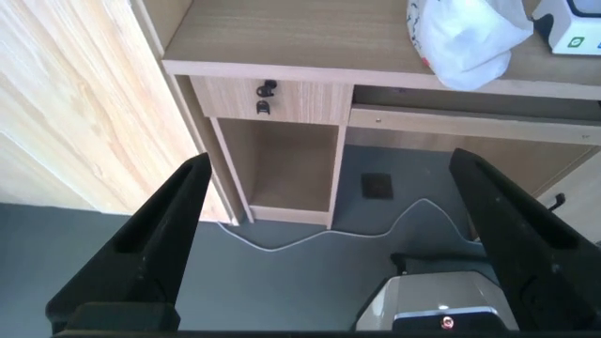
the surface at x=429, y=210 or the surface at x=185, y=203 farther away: The surface at x=429, y=210
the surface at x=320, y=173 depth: 42.4 inches
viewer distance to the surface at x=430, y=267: 40.7 inches
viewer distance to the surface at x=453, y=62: 16.6 inches
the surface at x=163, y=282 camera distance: 3.6 inches
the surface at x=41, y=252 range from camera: 42.7 inches
